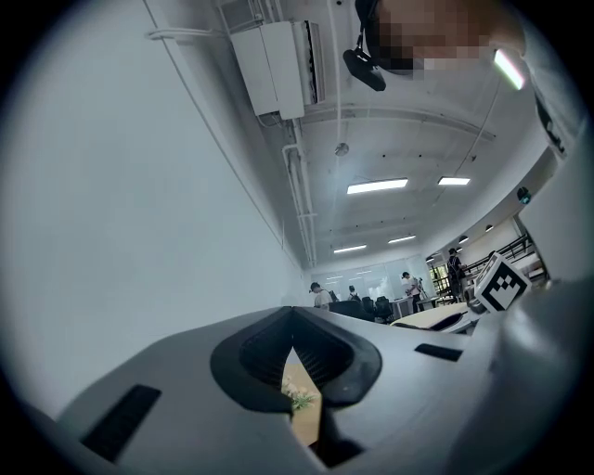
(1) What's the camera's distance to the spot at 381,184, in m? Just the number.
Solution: 2.152
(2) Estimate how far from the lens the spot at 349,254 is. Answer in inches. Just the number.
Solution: 212.1
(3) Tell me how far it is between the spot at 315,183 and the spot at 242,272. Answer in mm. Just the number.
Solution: 2764
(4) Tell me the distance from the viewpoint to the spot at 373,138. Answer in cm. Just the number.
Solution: 214.2
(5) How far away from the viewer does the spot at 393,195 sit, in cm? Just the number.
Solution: 366.3
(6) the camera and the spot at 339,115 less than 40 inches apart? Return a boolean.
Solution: false
